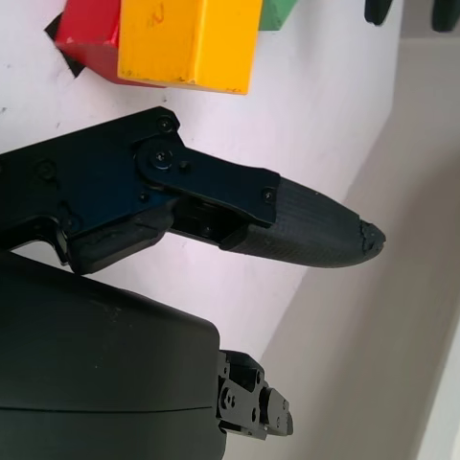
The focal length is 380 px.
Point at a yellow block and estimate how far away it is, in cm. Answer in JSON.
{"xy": [189, 43], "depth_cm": 14.7}
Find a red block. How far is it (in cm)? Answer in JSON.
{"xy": [88, 43], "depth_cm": 17.6}
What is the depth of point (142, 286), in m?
0.323
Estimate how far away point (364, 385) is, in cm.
80.7
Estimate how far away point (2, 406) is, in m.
0.054
